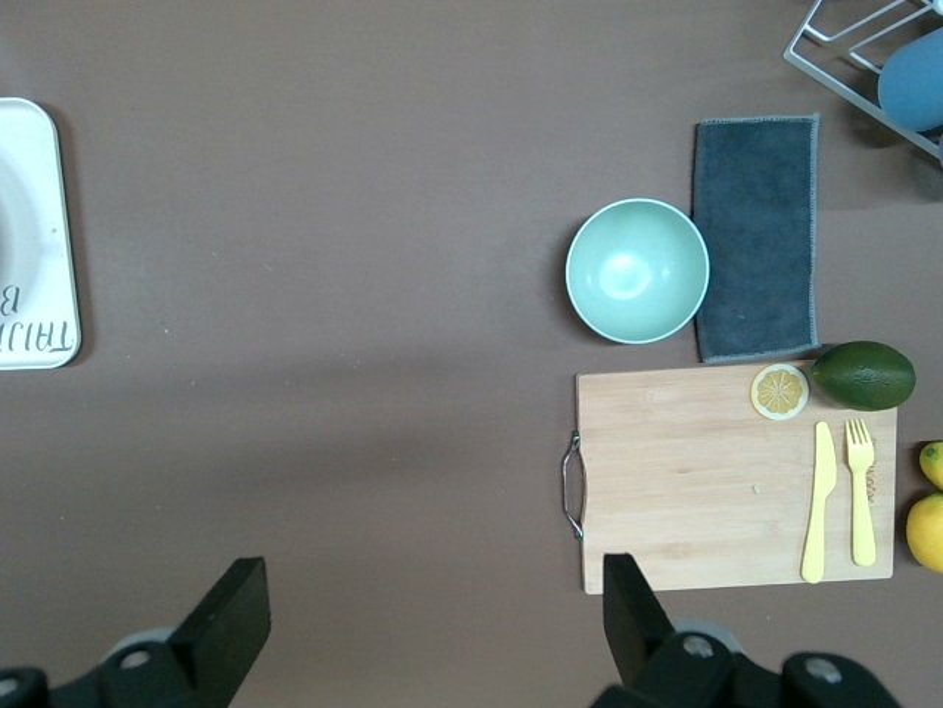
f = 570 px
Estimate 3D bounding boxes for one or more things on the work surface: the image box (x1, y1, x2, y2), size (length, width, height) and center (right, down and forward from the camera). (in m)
1. mint green bowl: [566, 199, 709, 344], [0.132, 0.126, 0.042], [0.157, -0.080, 0.555] m

